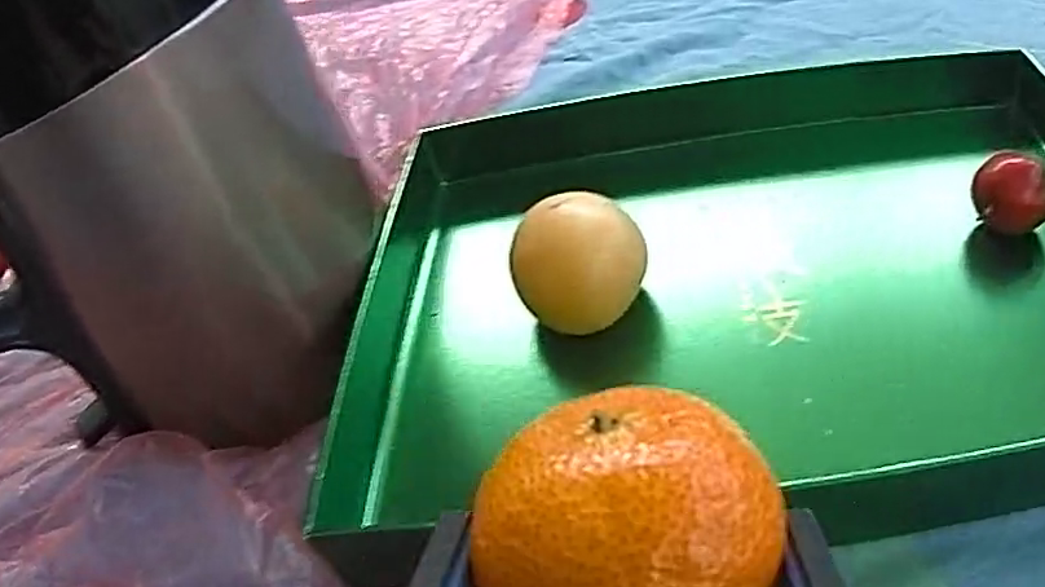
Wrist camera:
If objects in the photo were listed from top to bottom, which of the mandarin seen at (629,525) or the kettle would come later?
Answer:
the mandarin
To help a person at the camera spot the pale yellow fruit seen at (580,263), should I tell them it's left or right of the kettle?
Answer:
right
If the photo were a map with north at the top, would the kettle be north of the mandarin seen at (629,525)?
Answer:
yes
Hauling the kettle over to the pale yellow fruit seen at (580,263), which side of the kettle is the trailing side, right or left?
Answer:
left
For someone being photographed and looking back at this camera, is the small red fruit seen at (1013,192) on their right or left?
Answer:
left
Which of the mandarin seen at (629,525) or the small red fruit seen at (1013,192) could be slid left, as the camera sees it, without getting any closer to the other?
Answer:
the mandarin
